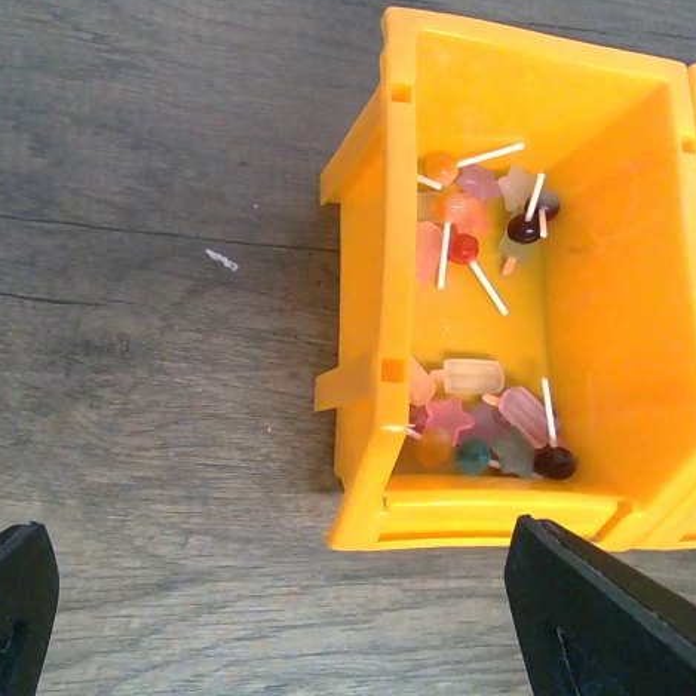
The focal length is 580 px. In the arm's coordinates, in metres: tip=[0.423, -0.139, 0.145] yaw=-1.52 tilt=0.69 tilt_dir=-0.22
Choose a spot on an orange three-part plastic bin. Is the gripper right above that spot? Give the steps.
Orange three-part plastic bin: at (626, 303)
Going straight down, the gripper lands at: (206, 512)
Offset right in the image: about 0.154 m
Offset up in the image: about 0.077 m
Image right, in the arm's axes = (cos(yaw), sin(yaw)) = (cos(-1.52), sin(-1.52)) = (0.051, -0.999)
Image up, in the arm's axes = (-sin(yaw), cos(yaw)) = (0.999, 0.051)
Move = offset right * image right + offset up * image up = 0.154 * (0.051, -0.999) + 0.077 * (0.999, 0.051) = (0.085, -0.150) m
Target = tip + move = (0.423, -0.139) + (0.085, -0.150) = (0.508, -0.289) m
Distance to move = sqrt(0.085^2 + (-0.150)^2) = 0.172 m
Lined up (within 0.02 m)? 0.172 >= 0.02, so no
